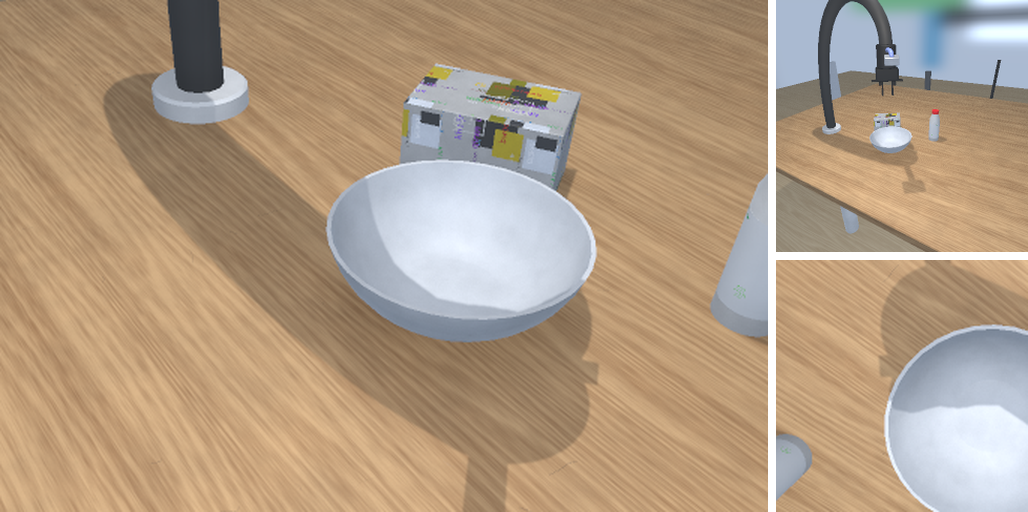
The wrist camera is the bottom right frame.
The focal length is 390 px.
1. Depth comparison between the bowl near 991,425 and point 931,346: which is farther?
The more distant is the bowl near 991,425.
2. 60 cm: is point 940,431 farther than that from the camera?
nope
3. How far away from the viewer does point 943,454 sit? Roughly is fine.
The camera is 37 cm from point 943,454.
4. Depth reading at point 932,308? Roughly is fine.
It's about 35 cm away.
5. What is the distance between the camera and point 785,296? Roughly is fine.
Estimated at 38 cm.
